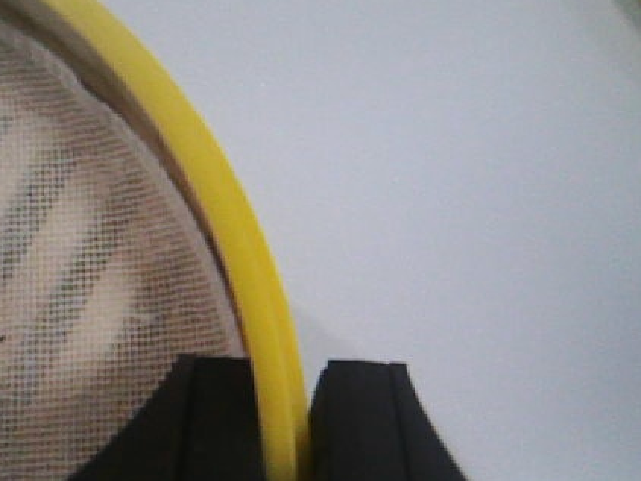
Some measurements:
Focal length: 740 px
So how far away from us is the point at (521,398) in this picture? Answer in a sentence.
That's 25.1 centimetres.

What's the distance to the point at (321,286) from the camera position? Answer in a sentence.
I'd say 25.3 centimetres.

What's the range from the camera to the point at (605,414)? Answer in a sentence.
The depth is 25.3 centimetres.

